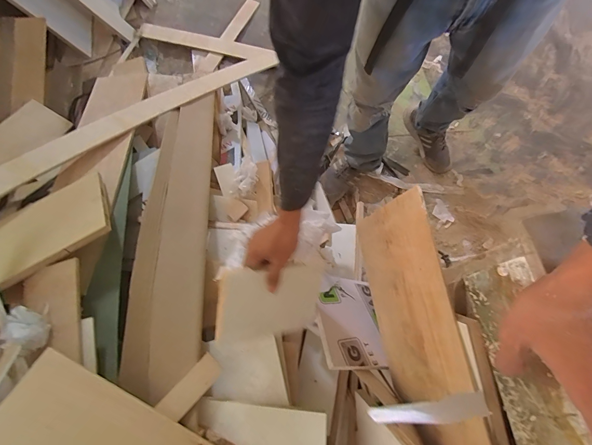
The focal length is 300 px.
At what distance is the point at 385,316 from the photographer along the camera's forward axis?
0.583m

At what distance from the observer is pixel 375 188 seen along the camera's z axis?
1170 millimetres

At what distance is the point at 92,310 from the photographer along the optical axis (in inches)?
24.42

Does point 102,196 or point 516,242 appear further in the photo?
point 102,196

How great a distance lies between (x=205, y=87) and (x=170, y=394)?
99.9 cm

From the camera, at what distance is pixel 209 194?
2.754ft

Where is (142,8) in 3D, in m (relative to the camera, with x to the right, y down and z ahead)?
(-0.730, -1.019, 1.439)

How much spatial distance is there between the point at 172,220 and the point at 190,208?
2.41 inches

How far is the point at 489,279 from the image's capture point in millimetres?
362

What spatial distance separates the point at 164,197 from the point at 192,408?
47.6 cm

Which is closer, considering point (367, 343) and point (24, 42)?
point (367, 343)

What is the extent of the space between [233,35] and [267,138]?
1.919 ft

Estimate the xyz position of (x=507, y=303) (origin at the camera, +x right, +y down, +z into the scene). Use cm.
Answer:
(23.7, 9.1, 34.0)

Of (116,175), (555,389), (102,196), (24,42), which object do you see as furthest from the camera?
(24,42)

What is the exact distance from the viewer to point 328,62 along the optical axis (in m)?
0.379

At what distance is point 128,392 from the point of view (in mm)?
532

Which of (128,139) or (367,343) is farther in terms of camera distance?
(128,139)

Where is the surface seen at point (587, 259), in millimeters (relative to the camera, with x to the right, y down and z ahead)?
(227, 29, 236)

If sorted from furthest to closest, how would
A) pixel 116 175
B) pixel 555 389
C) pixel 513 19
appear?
pixel 116 175 > pixel 513 19 > pixel 555 389

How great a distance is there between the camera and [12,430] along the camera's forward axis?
46.1 centimetres

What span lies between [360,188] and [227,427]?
2.886 ft

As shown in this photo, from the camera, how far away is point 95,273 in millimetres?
667

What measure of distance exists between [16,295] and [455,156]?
1.398 meters
